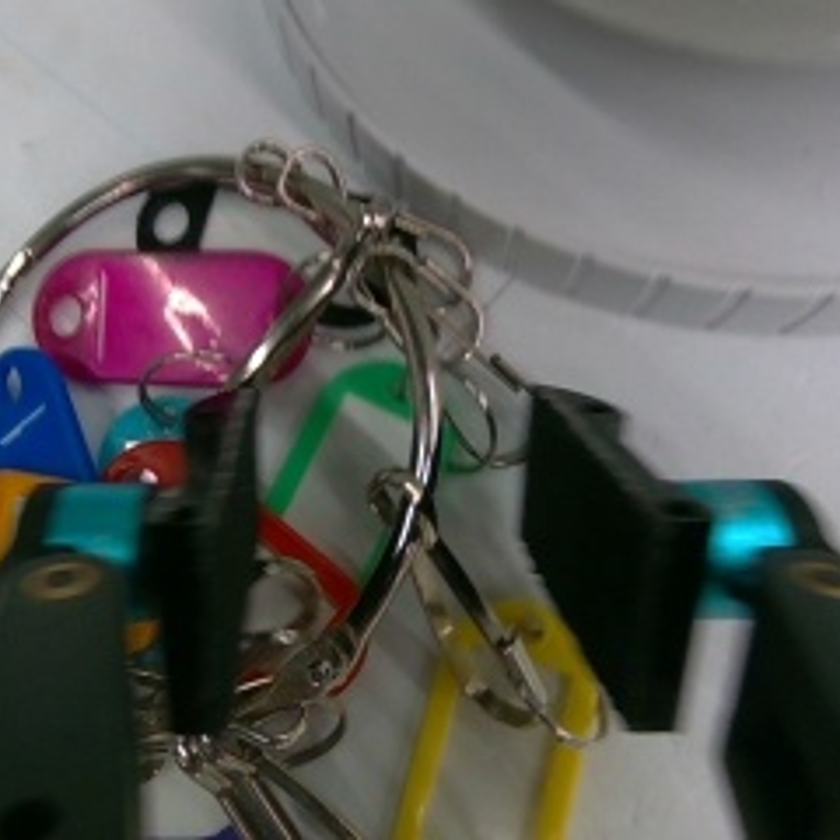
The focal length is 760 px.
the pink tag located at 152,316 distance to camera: 12.0 centimetres
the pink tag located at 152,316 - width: 2.1 centimetres
